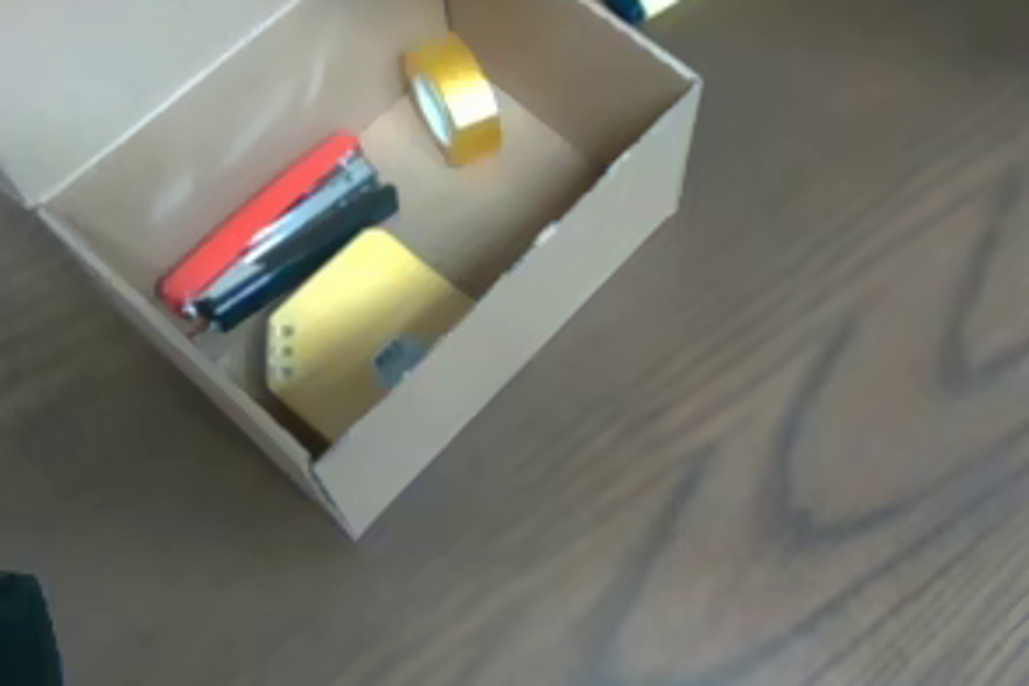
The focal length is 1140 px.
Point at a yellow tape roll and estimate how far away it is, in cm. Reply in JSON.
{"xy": [456, 96], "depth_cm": 46.9}
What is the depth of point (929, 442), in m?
0.449
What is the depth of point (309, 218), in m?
0.470
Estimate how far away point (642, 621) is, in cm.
41.6
